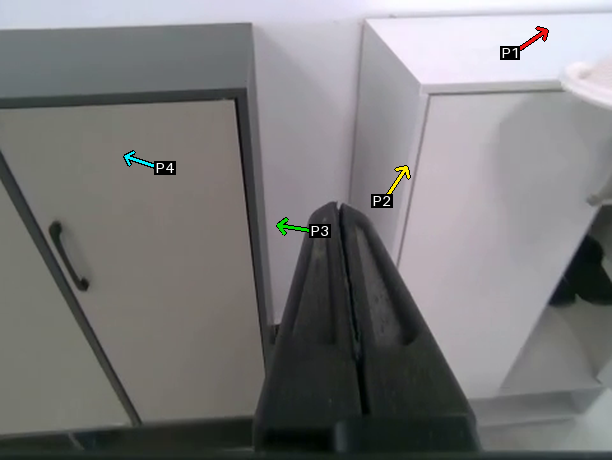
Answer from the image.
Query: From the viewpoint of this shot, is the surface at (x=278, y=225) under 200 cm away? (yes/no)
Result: yes
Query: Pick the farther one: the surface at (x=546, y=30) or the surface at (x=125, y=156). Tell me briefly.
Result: The surface at (x=546, y=30).
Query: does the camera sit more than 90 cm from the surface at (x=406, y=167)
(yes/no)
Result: no
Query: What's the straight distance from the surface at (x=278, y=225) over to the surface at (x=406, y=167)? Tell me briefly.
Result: Straight line: 41.6 cm.
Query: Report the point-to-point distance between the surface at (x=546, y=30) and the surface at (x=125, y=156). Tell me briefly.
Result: roughly 53.4 cm
